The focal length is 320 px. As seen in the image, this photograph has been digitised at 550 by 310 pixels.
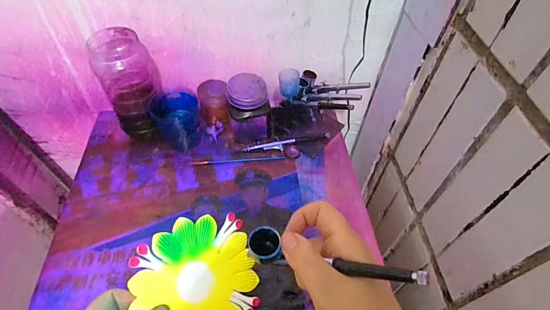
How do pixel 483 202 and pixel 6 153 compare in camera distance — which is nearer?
pixel 483 202

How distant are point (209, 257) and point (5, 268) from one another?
1.631 feet

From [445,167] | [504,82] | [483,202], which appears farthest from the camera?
[445,167]

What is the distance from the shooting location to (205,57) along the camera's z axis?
528mm

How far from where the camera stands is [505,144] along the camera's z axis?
1.048 feet

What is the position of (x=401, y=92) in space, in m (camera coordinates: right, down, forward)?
(0.202, -0.100, 0.513)

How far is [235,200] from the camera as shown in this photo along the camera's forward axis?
0.48 metres

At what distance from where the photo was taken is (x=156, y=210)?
0.47 metres

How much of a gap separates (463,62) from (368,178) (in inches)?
13.21

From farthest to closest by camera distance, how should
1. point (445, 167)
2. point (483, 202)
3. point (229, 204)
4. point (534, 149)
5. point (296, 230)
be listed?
1. point (229, 204)
2. point (445, 167)
3. point (483, 202)
4. point (534, 149)
5. point (296, 230)

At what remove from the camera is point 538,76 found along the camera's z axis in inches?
11.03

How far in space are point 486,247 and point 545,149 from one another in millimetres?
131

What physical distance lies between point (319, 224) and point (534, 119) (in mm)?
218

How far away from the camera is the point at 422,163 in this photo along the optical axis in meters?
0.48

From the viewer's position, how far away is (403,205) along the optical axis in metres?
0.54

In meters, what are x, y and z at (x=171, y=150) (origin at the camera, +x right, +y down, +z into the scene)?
(-0.173, -0.008, 0.534)

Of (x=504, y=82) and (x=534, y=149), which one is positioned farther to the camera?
(x=504, y=82)

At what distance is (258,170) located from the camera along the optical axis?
0.52 m

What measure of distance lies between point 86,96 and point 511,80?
0.61 metres

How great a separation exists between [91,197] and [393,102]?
19.82 inches

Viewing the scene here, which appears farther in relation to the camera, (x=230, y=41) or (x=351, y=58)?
(x=351, y=58)

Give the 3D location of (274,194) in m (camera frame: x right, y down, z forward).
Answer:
(0.000, 0.061, 0.489)

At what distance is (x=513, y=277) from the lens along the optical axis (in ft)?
1.05
